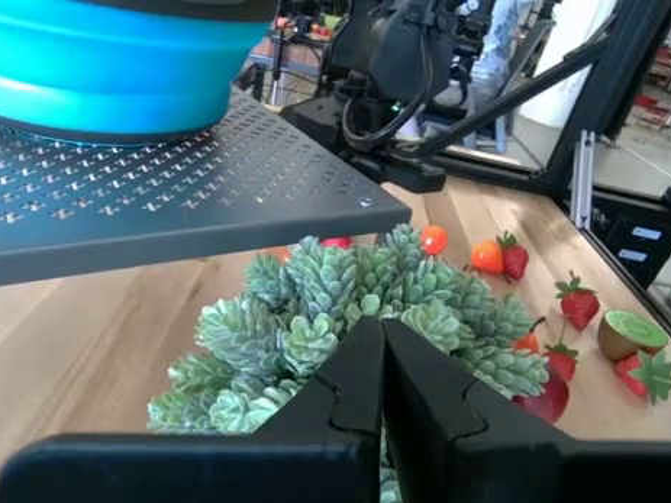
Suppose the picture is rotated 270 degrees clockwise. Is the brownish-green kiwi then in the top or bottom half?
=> Top.
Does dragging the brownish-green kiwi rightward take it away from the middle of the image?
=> Yes.
